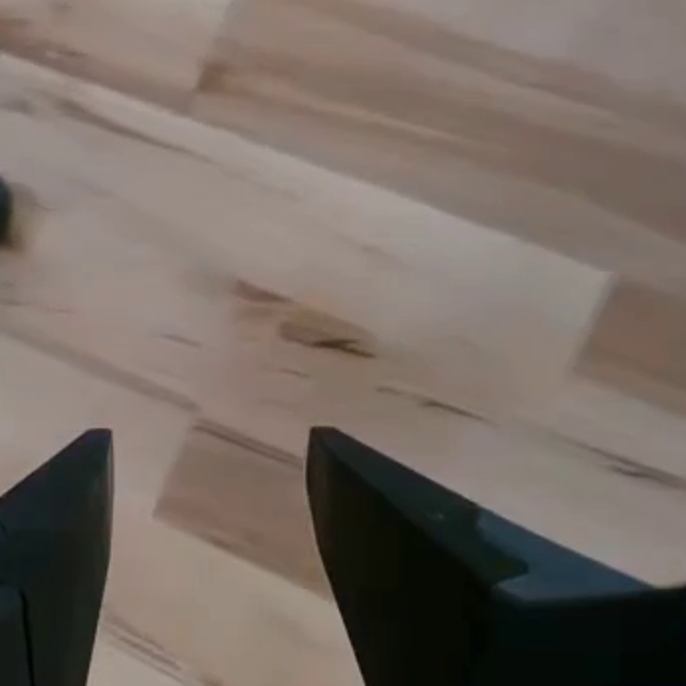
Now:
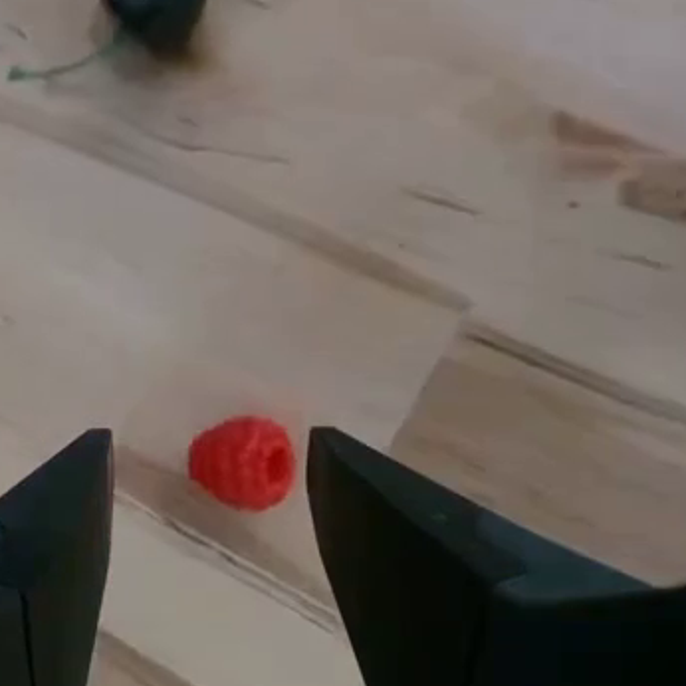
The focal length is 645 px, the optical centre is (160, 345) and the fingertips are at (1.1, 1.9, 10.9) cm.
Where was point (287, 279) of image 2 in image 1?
[76, 392]
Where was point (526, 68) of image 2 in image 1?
[215, 252]
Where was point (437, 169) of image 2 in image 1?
[169, 316]
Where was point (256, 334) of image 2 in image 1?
[60, 432]
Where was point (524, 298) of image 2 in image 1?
[230, 400]
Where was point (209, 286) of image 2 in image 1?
[27, 399]
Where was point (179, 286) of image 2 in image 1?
[7, 400]
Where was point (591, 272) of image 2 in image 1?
[268, 382]
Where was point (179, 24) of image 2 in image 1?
out of view
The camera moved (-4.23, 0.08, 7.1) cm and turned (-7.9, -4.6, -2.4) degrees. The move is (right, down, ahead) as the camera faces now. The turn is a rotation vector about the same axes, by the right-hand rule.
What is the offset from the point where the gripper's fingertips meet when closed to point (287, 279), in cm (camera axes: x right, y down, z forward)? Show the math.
Same point in image 1: (76, 392)
Lens distortion: small
Corrected for the turn = (76, 392) rotated by (7.9, 4.6, 2.4) degrees = (128, 300)
Shift in x = 128 - 287 = -159 px
Pixels from centre = 128 - 160 = -32 px
Depth = (focal length · move right - pixels from centre · move ahead) / shift = (645 · (-4.23) - (-32) · 7.1) / (-159) = (-2728.35 - (-227.2)) / (-159) = -2501.15 / (-159) = 15.7 cm
Right of the camera = (x - centre x) · depth / focal length = (287 - 160) · 15.7 / 645 = 3.1 cm
Down from the camera = (y - centre y) · depth / focal length = (279 - 345) · 15.7 / 645 = -1.6 cm
Offset = (right, down, depth) - fingertips = (3.1, -1.6, 15.7) - (1.1, 1.9, 10.9) = (2.0, -3.5, 4.8) cm
Between the fingers? no
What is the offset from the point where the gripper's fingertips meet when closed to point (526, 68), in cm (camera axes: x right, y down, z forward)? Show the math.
Same point in image 1: (215, 252)
Lens distortion: small
Corrected for the turn = (215, 252) rotated by (7.9, 4.6, 2.4) degrees = (276, 161)
Shift in x = 276 - 526 = -250 px
Pixels from centre = 276 - 160 = 116 px
Depth = (focal length · move right - pixels from centre · move ahead) / shift = (645 · (-4.23) - 116 · 7.1) / (-250) = (-2728.35 - 823.6) / (-250) = -3551.95 / (-250) = 14.2 cm
Right of the camera = (x - centre x) · depth / focal length = (526 - 160) · 14.2 / 645 = 8.1 cm
Down from the camera = (y - centre y) · depth / focal length = (68 - 345) · 14.2 / 645 = -6.1 cm
Offset = (right, down, depth) - fingertips = (8.1, -6.1, 14.2) - (1.1, 1.9, 10.9) = (7.0, -8.0, 3.3) cm
Between the fingers? no
